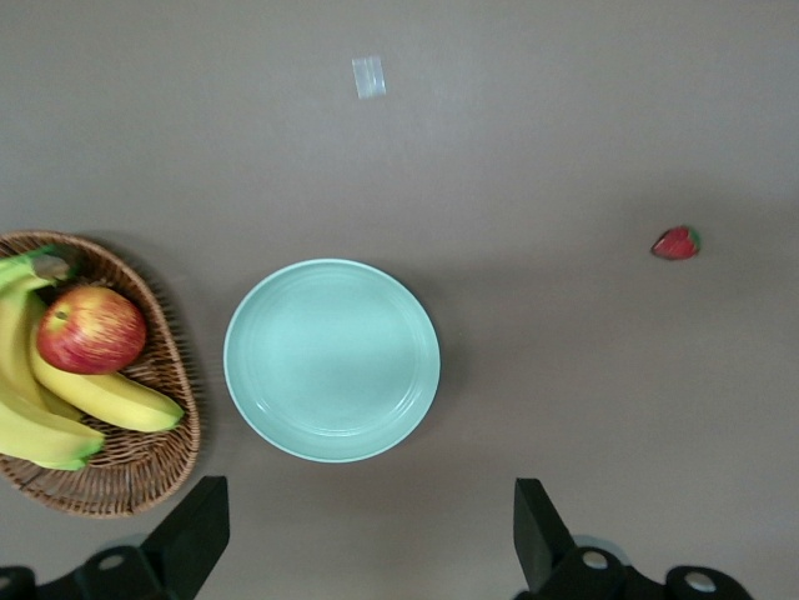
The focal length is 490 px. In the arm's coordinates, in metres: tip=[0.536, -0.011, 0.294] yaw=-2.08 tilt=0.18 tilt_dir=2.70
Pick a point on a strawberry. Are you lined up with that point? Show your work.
Strawberry: pixel (678, 244)
Where the gripper would land: (387, 290)
Gap right in the image: about 0.265 m
Gap up in the image: about 0.037 m
Image right, in the arm's axes = (cos(yaw), sin(yaw)) = (cos(-2.08), sin(-2.08)) = (-0.487, -0.873)
Image up, in the arm's axes = (-sin(yaw), cos(yaw)) = (0.873, -0.487)
Move = gap right * image right + gap up * image up = 0.265 * (-0.487, -0.873) + 0.037 * (0.873, -0.487) = (-0.097, -0.249) m
Target = tip + move = (0.536, -0.011) + (-0.097, -0.249) = (0.439, -0.260) m
Length of the move = sqrt((-0.097)^2 + (-0.249)^2) = 0.267 m
Lined up (within 0.02 m)? 0.267 >= 0.02, so no
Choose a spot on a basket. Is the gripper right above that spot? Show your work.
Basket: pixel (137, 469)
Where the gripper would land: (387, 290)
Gap right in the image: about -0.256 m
Gap up in the image: about -0.179 m
Image right, in the arm's axes = (cos(yaw), sin(yaw)) = (cos(-2.08), sin(-2.08)) = (-0.487, -0.873)
Image up, in the arm's axes = (-sin(yaw), cos(yaw)) = (0.873, -0.487)
Move = gap right * image right + gap up * image up = -0.256 * (-0.487, -0.873) + (-0.179) * (0.873, -0.487) = (-0.032, 0.311) m
Target = tip + move = (0.536, -0.011) + (-0.032, 0.311) = (0.504, 0.300) m
Length of the move = sqrt((-0.032)^2 + 0.311^2) = 0.313 m
Lined up (within 0.02 m)? 0.313 >= 0.02, so no
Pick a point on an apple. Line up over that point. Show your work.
Apple: pixel (93, 330)
Where the gripper would land: (387, 290)
Gap right in the image: about -0.233 m
Gap up in the image: about -0.012 m
Image right, in the arm's axes = (cos(yaw), sin(yaw)) = (cos(-2.08), sin(-2.08)) = (-0.487, -0.873)
Image up, in the arm's axes = (-sin(yaw), cos(yaw)) = (0.873, -0.487)
Move = gap right * image right + gap up * image up = -0.233 * (-0.487, -0.873) + (-0.012) * (0.873, -0.487) = (0.103, 0.209) m
Target = tip + move = (0.536, -0.011) + (0.103, 0.209) = (0.639, 0.198) m
Length of the move = sqrt(0.103^2 + 0.209^2) = 0.233 m
Lined up before moving (within 0.02 m)? 0.233 >= 0.02, so no
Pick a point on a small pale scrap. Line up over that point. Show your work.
Small pale scrap: pixel (367, 69)
Where the gripper would land: (387, 290)
Gap right in the image: about -0.013 m
Gap up in the image: about 0.189 m
Image right, in the arm's axes = (cos(yaw), sin(yaw)) = (cos(-2.08), sin(-2.08)) = (-0.487, -0.873)
Image up, in the arm's axes = (-sin(yaw), cos(yaw)) = (0.873, -0.487)
Move = gap right * image right + gap up * image up = -0.013 * (-0.487, -0.873) + 0.189 * (0.873, -0.487) = (0.171, -0.081) m
Target = tip + move = (0.536, -0.011) + (0.171, -0.081) = (0.707, -0.092) m
Length of the move = sqrt(0.171^2 + (-0.081)^2) = 0.189 m
Lined up before moving (within 0.02 m)? 0.189 >= 0.02, so no
